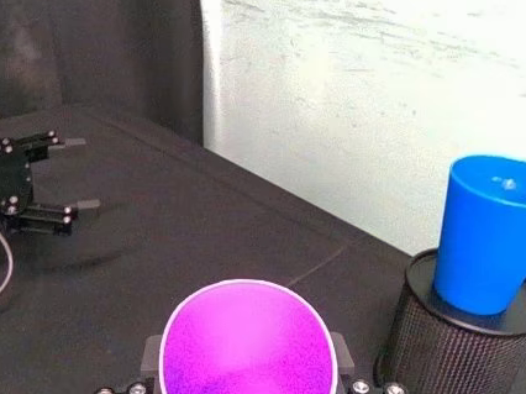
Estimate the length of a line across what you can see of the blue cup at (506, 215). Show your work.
Physical span ≈ 9.4 cm
Edge pixels: (486, 314), (517, 161)
Span in pixels = √((517 − 486)² + (314 − 161)²) = 156 px
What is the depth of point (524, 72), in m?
0.588
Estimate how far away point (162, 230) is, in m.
0.530
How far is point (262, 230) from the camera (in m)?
0.533
